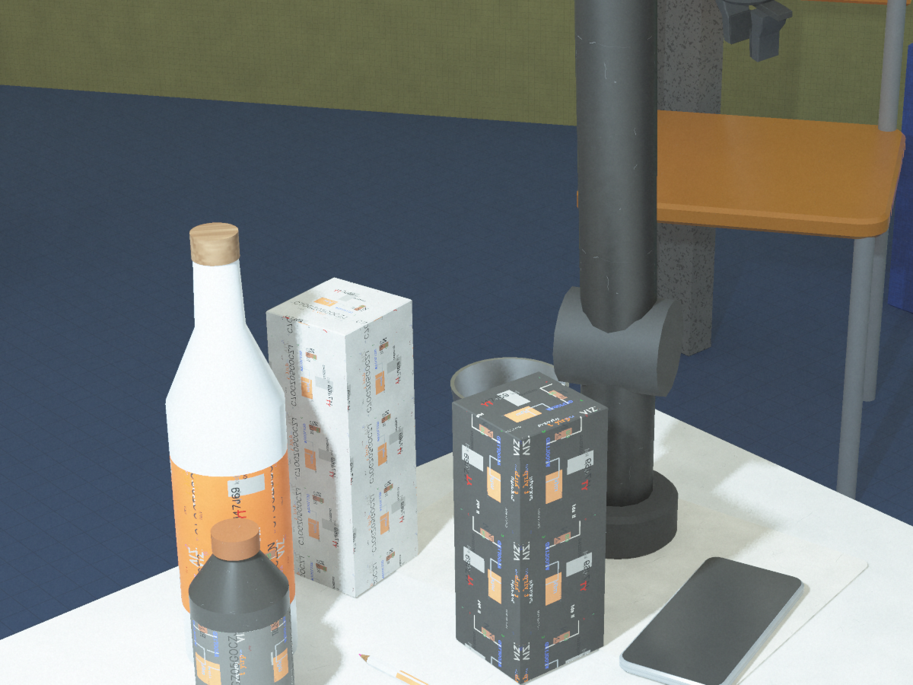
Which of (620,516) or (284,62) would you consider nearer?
(620,516)

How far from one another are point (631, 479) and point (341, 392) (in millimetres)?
236

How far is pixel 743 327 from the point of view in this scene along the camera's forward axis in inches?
141.94

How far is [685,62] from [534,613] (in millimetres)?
2095

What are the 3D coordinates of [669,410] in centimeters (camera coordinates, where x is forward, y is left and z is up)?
(331.4, -34.3, -11.0)

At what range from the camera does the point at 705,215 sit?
286.2 centimetres

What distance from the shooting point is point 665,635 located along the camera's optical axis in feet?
4.52

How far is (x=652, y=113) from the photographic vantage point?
1.36 metres

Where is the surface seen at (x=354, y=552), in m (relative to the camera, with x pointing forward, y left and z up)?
(1.427, 0.071, -0.146)

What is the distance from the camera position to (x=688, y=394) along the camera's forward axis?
3366mm

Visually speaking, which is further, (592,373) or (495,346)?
(495,346)

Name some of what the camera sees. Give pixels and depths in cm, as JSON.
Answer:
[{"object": "bottle", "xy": [240, 612], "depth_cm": 125.4}]

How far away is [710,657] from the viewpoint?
135.4 cm

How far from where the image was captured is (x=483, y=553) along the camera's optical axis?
4.379ft

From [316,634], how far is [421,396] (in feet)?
6.47

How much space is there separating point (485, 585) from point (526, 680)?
0.221ft

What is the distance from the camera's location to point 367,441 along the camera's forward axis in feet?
4.62

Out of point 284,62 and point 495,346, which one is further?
point 284,62
